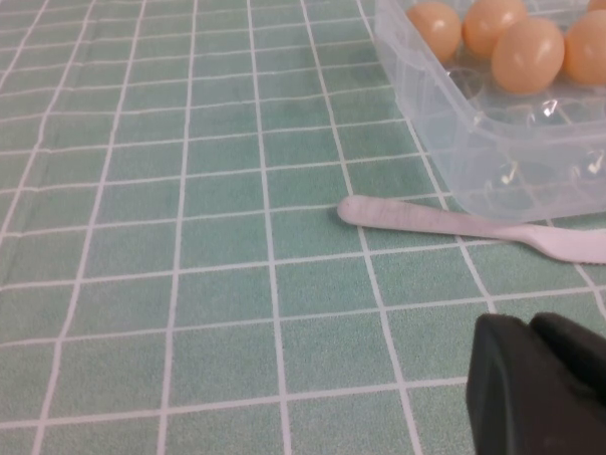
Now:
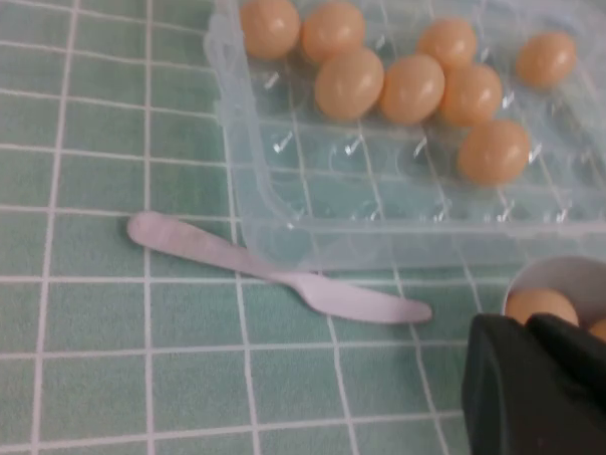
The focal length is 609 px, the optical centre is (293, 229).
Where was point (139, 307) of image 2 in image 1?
[364, 275]
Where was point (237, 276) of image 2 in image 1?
[458, 240]
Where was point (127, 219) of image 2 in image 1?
[336, 207]
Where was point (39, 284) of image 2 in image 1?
[266, 267]
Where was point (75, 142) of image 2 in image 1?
[277, 160]
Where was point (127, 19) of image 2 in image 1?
[302, 71]
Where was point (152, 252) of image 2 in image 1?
[365, 230]
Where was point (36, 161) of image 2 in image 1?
[246, 179]
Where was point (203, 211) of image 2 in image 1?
[406, 191]
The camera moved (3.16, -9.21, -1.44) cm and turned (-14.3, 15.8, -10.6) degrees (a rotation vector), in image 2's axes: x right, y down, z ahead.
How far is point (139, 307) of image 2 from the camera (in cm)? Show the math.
In image 1: (364, 275)
Lens distortion: small
Corrected for the turn = (364, 275) rotated by (14.3, -15.8, 10.6) degrees = (199, 118)
Disparity in y = 118 - 307 = -189 px
Pixels from centre = 118 - 229 = -111 px
Depth = (focal length · move down - pixels from centre · move ahead) / disparity = (609 · (-9.21) - (-111) · (-1.44)) / (-189) = (-5608.89 - 159.84) / (-189) = -5768.73 / (-189) = 30.5 cm
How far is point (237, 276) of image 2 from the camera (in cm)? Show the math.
In image 1: (458, 240)
Lens distortion: small
Corrected for the turn = (458, 240) rotated by (14.3, -15.8, 10.6) degrees = (297, 102)
Disparity in y = 102 - 276 = -174 px
Pixels from centre = 102 - 229 = -127 px
Depth = (focal length · move down - pixels from centre · move ahead) / disparity = (609 · (-9.21) - (-127) · (-1.44)) / (-174) = (-5608.89 - 182.88) / (-174) = -5791.77 / (-174) = 33.3 cm
